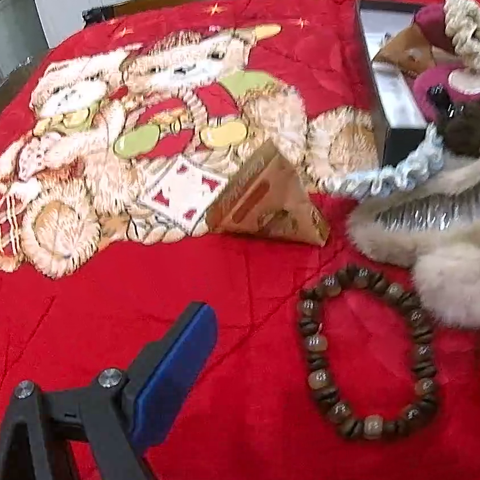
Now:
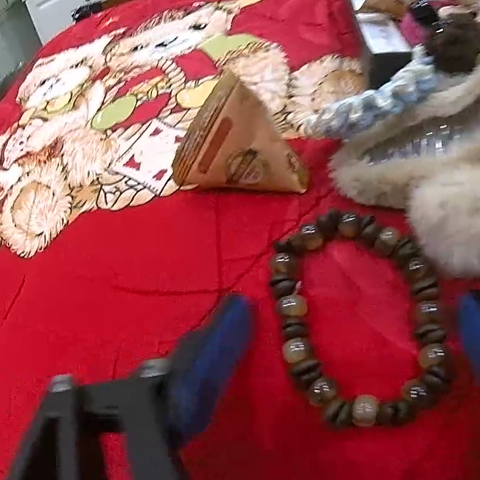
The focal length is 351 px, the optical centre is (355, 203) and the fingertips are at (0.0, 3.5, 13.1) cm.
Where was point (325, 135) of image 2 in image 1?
[344, 197]
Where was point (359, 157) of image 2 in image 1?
[373, 219]
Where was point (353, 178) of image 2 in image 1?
[368, 239]
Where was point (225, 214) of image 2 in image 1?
[254, 258]
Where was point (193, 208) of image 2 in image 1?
[224, 250]
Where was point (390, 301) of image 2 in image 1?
[393, 342]
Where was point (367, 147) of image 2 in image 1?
[381, 211]
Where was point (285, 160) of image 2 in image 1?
[310, 218]
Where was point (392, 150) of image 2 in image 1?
[401, 216]
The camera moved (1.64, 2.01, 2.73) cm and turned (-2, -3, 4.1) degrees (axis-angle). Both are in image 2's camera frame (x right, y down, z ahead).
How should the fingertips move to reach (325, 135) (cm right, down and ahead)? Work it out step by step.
Same point in image 1: (344, 197)
Lens distortion: small
Corrected for the turn = (344, 197) rotated by (2, 3, -4.1) degrees = (362, 185)
Parallax in y = 185 - 135 = 50 px
Pixels from centre = 185 - 203 = -18 px
Depth = (focal length * move down - pixels from centre * move ahead) / parallax = (351 * 2.01 - (-18) * 2.73) / 50 = (705.51 - (-49.14)) / 50 = 754.65 / 50 = 15.1 cm
Right of the camera = (x - centre x) * depth / focal length = (325 - 355) * 15.1 / 351 = -1.3 cm
Down from the camera = (y - centre y) * depth / focal length = (135 - 203) * 15.1 / 351 = -2.9 cm
Offset = (right, down, depth) - fingertips = (-1.3, -2.9, 15.1) - (0.0, 3.5, 13.1) = (-1.3, -6.4, 2.0) cm
Between the fingers? no
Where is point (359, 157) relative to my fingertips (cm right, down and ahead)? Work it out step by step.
Same point in image 1: (373, 219)
Lens distortion: small
Corrected for the turn = (373, 219) rotated by (2, 3, -4.1) degrees = (392, 205)
Parallax in y = 205 - 157 = 48 px
Pixels from centre = 205 - 203 = 2 px
Depth = (focal length * move down - pixels from centre * move ahead) / parallax = (351 * 2.01 - 2 * 2.73) / 48 = (705.51 - 5.46) / 48 = 700.05 / 48 = 14.6 cm
Right of the camera = (x - centre x) * depth / focal length = (359 - 355) * 14.6 / 351 = 0.2 cm
Down from the camera = (y - centre y) * depth / focal length = (157 - 203) * 14.6 / 351 = -1.9 cm
Offset = (right, down, depth) - fingertips = (0.2, -1.9, 14.6) - (0.0, 3.5, 13.1) = (0.2, -5.4, 1.5) cm
Between the fingers? no
